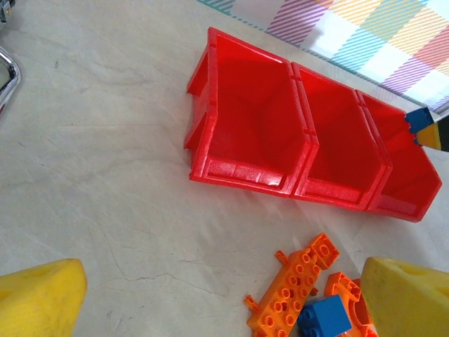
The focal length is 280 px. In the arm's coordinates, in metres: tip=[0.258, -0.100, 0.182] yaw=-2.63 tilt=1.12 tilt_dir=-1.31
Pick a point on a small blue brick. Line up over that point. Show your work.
Small blue brick: at (324, 317)
Spot straight below the gripper: (126, 322)
Offset right in the picture ≈ 0.173 m
Offset up in the picture ≈ 0.006 m
Picture right, in the arm's axes = (cos(yaw), sin(yaw)) = (cos(-2.63), sin(-2.63)) = (-0.872, -0.490)
Picture up, in the arm's axes = (-sin(yaw), cos(yaw)) = (0.490, -0.872)
Move = offset right × picture right + offset up × picture up = 0.173 × (-0.872, -0.490) + 0.006 × (0.490, -0.872) = (-0.148, -0.090) m
New position = tip + move = (0.258, -0.100) + (-0.148, -0.090) = (0.110, -0.190) m
Length of the move = √((-0.148)² + (-0.090)²) = 0.173 m
Lined up already (within 0.02 m)? 0.173 ≥ 0.02, so no
